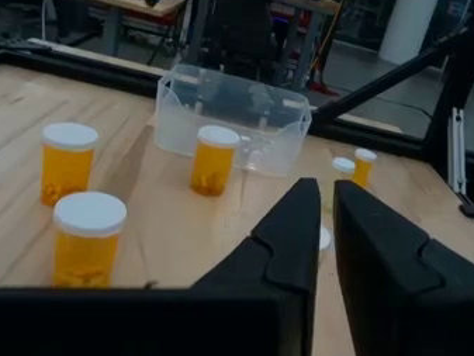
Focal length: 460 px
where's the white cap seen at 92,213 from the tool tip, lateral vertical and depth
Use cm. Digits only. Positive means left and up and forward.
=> [+13.9, -9.7, +16.0]
